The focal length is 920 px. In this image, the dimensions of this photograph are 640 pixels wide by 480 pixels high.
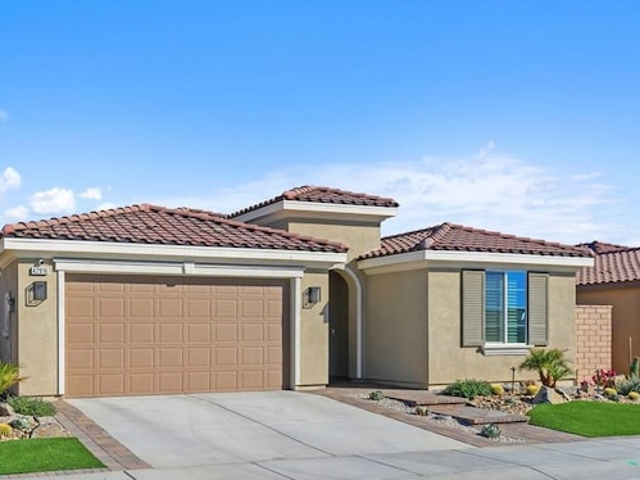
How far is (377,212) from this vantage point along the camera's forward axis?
858 inches

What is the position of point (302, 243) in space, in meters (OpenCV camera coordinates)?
(-0.37, 0.07, 19.17)

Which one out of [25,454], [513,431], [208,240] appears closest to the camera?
[25,454]

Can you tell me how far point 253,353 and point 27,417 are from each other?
217 inches

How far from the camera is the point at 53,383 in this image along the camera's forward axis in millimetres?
16363

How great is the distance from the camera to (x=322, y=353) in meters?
19.2

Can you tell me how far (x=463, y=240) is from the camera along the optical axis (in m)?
20.7

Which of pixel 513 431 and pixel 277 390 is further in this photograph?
pixel 277 390

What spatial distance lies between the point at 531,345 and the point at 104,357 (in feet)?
31.3

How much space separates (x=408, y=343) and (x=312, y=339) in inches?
92.7

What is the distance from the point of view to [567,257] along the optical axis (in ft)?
69.8

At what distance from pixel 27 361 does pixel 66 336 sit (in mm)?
815

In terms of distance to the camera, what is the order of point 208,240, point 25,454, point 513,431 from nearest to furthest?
point 25,454 < point 513,431 < point 208,240

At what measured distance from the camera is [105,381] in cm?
1699

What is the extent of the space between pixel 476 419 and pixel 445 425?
1.90 feet

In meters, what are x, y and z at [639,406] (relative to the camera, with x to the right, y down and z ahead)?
(6.32, 3.29, 18.51)

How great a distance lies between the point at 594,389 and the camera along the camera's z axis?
20.6 m

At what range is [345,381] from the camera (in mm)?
21366

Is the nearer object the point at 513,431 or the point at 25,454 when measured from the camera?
the point at 25,454

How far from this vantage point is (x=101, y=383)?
17.0 metres

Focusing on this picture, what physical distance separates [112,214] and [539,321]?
9.75 meters

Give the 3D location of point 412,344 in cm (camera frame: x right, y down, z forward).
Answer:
(199, 226, 1999)

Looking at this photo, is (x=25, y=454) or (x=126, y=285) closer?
(x=25, y=454)
